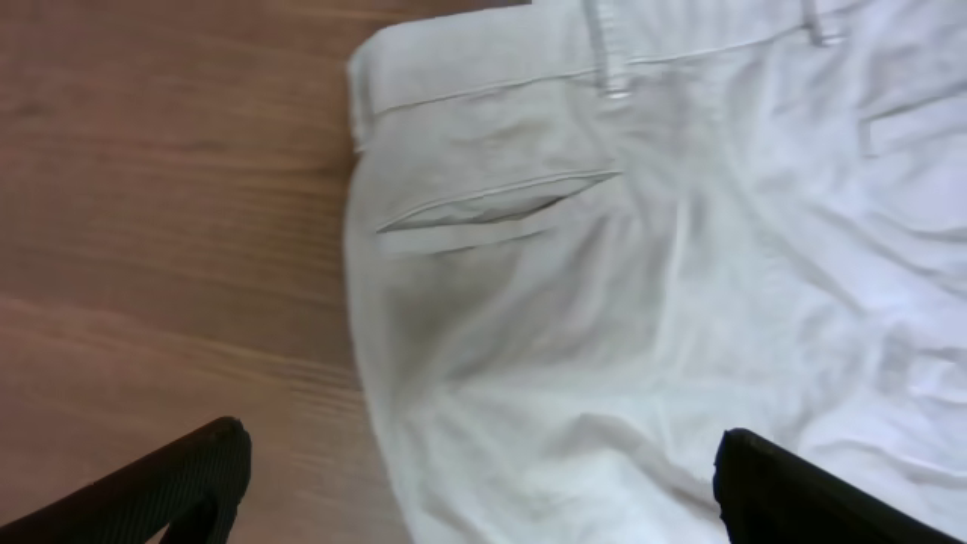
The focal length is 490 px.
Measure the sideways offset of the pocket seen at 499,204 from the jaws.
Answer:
right: 0.8 cm
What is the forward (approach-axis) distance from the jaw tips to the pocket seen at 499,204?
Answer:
20.2 cm
